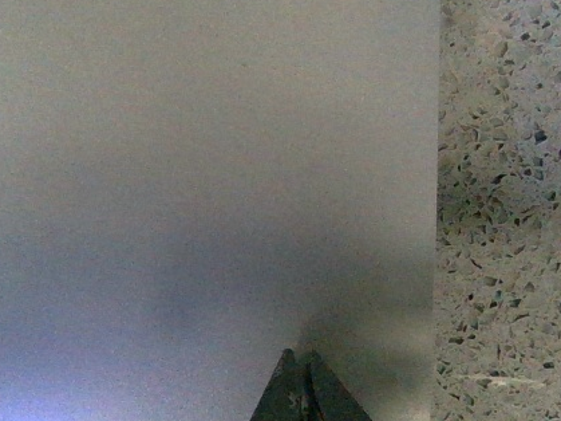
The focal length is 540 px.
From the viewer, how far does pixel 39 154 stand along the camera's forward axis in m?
0.112

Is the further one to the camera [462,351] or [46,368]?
[462,351]

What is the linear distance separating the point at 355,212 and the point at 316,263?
0.044 feet

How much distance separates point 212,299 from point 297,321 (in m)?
0.018

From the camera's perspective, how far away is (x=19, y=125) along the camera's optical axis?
112mm

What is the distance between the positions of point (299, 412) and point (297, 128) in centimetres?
5.7

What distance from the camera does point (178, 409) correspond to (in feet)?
0.349

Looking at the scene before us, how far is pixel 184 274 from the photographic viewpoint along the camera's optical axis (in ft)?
0.356

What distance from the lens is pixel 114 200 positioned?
0.110 m

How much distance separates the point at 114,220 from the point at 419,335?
7.0cm

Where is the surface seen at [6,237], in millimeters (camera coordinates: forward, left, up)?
(111, 59, -6)

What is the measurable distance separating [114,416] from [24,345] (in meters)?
0.025

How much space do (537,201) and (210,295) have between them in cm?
8.0

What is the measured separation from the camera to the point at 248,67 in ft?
0.365

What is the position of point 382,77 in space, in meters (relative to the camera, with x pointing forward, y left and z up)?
(0.116, -0.021, 0.028)

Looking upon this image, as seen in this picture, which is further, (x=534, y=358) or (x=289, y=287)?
(x=534, y=358)

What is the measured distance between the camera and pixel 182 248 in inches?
4.29

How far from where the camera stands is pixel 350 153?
4.47 inches

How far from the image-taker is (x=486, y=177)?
0.429 feet

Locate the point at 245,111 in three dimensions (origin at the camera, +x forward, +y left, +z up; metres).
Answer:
(0.111, 0.007, 0.020)
